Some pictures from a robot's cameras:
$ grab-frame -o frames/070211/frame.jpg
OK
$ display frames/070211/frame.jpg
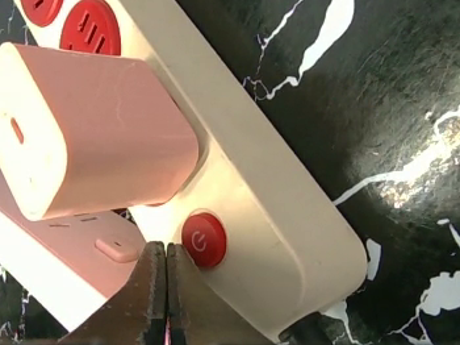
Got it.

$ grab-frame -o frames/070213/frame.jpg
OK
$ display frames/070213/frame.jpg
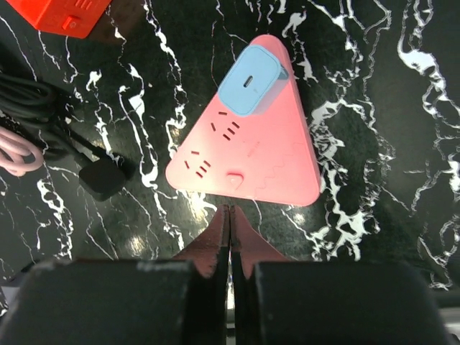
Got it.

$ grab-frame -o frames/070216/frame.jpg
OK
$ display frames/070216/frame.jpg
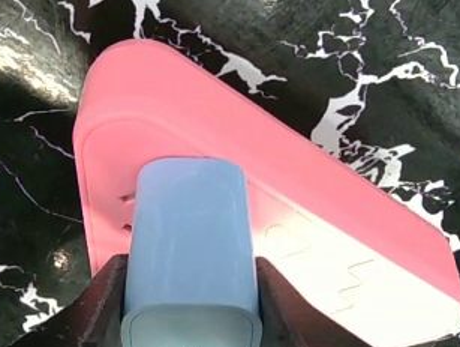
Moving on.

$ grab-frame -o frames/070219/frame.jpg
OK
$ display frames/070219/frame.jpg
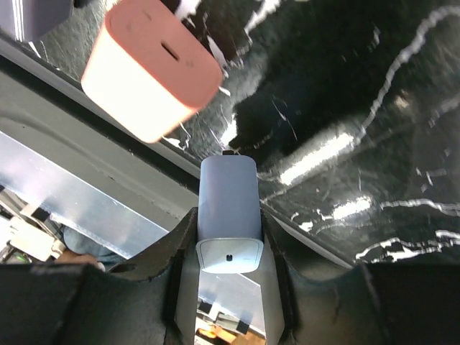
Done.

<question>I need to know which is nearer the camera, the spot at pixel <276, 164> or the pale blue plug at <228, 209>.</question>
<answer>pale blue plug at <228, 209></answer>
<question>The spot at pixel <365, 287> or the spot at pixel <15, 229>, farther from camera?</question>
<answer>spot at pixel <15, 229></answer>
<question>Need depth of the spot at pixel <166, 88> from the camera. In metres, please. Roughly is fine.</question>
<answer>0.09</answer>
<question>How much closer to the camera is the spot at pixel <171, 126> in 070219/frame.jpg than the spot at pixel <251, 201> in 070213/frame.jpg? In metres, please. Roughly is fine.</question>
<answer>0.17</answer>
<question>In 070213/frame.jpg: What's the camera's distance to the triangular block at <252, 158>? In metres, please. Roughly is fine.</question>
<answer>0.23</answer>
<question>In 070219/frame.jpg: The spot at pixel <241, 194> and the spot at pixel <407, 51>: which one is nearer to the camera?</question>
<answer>spot at pixel <407, 51></answer>
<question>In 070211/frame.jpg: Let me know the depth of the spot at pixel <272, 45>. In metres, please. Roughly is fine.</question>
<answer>0.16</answer>
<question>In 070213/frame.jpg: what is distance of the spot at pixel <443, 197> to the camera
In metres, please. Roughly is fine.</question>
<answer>0.26</answer>
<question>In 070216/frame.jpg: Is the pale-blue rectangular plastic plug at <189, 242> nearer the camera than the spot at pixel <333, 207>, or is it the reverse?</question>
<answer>pale-blue rectangular plastic plug at <189, 242></answer>
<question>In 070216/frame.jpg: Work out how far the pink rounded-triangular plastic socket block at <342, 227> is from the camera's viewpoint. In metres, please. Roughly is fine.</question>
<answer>0.16</answer>
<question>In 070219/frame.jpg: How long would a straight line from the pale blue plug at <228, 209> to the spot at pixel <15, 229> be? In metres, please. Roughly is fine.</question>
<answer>0.90</answer>
